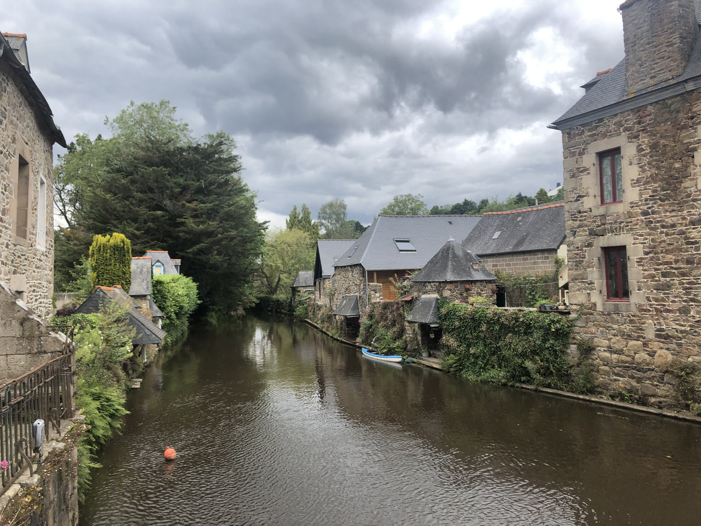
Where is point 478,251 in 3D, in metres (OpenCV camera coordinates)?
(6.30, -0.59, 20.78)

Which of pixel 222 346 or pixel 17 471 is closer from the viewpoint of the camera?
pixel 17 471

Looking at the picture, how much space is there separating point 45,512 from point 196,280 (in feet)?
101

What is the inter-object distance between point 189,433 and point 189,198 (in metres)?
25.1

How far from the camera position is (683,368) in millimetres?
9234

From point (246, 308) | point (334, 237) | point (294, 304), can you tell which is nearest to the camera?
point (294, 304)

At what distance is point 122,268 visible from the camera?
19344 millimetres

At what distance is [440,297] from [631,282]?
22.2 feet

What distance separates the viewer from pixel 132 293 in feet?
63.7

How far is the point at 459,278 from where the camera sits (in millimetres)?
15828

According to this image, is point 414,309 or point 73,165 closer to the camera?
point 414,309

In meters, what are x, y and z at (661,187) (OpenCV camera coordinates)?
(7.14, -1.74, 9.66)

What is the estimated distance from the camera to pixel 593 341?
1088cm

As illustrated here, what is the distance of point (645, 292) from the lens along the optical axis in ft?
32.6

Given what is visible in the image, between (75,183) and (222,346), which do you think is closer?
(222,346)

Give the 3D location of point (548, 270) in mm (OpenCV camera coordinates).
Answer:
(8226, 327, 17469)

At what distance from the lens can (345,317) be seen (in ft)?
76.4

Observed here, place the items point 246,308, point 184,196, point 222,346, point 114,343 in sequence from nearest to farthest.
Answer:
1. point 114,343
2. point 222,346
3. point 184,196
4. point 246,308

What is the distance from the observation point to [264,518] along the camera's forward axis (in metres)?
6.30

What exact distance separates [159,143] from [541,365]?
3015cm

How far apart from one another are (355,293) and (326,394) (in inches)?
454

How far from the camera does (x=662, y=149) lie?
380 inches

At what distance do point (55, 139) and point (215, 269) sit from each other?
24.3m
